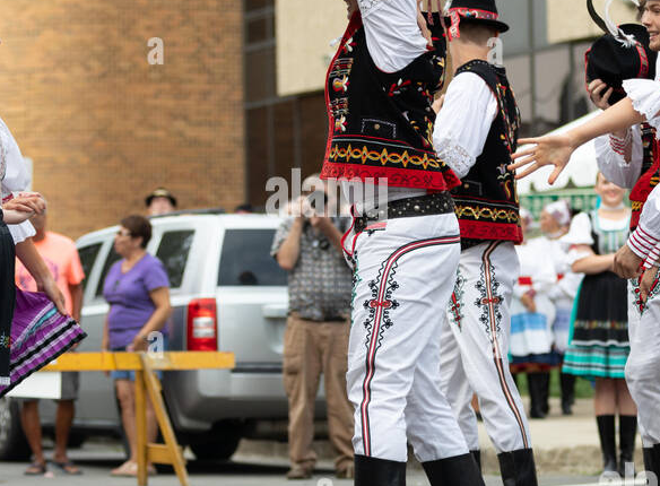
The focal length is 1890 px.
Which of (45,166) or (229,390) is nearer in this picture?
(229,390)

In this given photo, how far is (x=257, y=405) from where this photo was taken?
1365 cm

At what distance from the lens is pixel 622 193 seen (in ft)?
38.5

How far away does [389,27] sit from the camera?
627 cm

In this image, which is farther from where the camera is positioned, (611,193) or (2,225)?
(611,193)

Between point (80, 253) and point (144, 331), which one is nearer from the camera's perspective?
point (144, 331)

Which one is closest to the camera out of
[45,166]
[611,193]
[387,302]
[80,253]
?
[387,302]

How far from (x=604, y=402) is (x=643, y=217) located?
15.8 feet

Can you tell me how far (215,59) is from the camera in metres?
38.0

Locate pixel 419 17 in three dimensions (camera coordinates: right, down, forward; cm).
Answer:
(30, -76, 636)

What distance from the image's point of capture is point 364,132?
253 inches

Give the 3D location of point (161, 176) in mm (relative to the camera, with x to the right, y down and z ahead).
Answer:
(-3331, -1303, 37345)

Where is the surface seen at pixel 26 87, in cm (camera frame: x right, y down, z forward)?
(-583, -299, 3641)

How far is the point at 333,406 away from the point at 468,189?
5628mm

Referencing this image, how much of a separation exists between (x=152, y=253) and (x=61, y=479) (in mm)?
1926

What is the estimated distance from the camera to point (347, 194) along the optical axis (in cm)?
654

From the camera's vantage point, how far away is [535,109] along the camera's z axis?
28922mm

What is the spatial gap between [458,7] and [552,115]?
20.9m

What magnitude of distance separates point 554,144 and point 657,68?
79 centimetres

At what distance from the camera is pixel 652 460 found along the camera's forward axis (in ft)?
25.4

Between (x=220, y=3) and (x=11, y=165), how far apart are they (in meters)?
31.7

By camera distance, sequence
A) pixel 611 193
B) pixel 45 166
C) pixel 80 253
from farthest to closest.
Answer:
pixel 45 166, pixel 80 253, pixel 611 193

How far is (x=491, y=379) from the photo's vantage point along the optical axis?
758 cm
